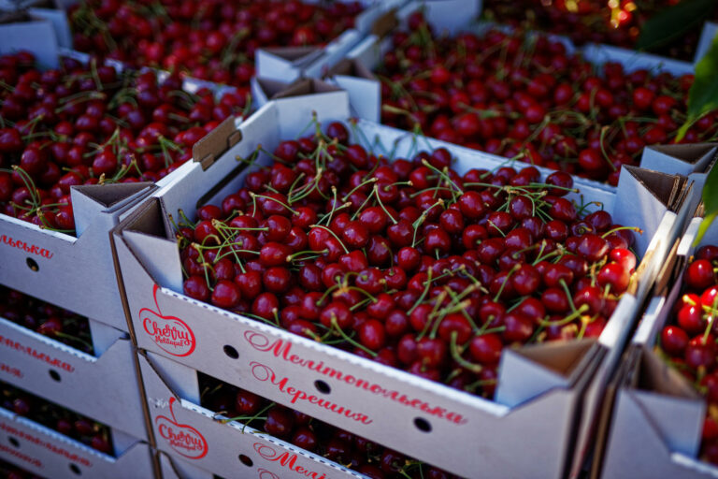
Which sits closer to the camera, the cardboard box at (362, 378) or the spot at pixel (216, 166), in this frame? the cardboard box at (362, 378)
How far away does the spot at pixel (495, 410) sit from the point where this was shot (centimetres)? ~60.9 centimeters
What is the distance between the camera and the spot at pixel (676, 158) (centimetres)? ~78.4 centimeters
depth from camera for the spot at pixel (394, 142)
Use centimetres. ~90.1 centimeters
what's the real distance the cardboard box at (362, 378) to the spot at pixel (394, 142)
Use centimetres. ~31.5 centimeters
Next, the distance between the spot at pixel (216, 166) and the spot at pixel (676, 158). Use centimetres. ~39.0 centimeters
